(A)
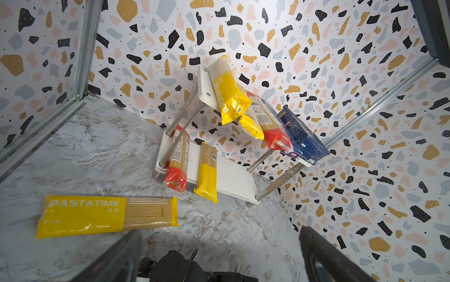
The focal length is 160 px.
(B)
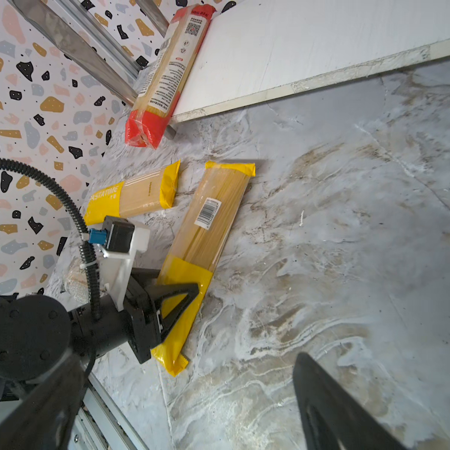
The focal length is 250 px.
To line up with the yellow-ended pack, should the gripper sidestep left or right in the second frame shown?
left
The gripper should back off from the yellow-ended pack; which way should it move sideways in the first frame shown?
right
